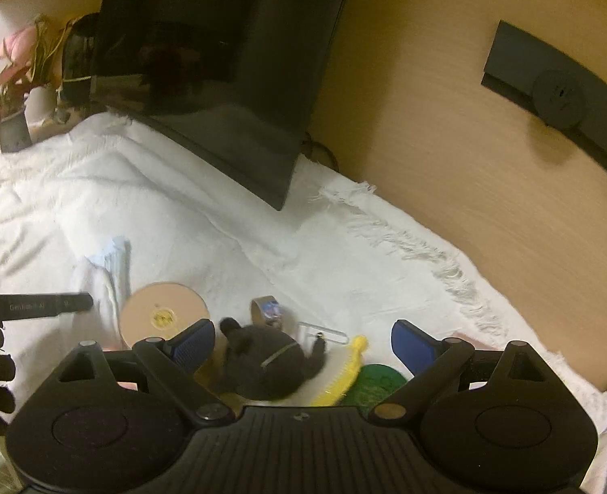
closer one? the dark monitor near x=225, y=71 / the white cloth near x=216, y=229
The dark monitor.
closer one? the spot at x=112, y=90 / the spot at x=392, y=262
The spot at x=392, y=262.
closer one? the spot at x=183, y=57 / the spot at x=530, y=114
The spot at x=530, y=114.
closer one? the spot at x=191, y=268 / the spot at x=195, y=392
The spot at x=195, y=392.
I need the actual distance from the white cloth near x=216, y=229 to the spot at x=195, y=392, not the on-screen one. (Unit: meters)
0.327 m.
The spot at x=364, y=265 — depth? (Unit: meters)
0.365 m.
